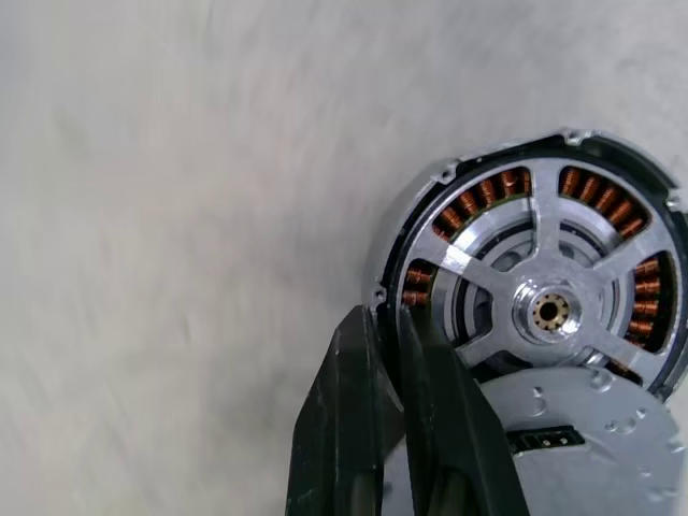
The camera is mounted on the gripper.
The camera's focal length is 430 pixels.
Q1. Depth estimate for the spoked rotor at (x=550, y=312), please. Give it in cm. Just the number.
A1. 9

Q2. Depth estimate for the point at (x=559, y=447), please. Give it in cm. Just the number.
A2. 9

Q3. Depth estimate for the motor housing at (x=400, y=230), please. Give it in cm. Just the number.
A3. 10

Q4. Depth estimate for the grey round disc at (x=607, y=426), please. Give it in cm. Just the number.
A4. 9

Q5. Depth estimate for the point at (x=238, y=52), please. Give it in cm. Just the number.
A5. 11

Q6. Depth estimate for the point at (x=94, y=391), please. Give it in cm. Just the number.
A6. 11

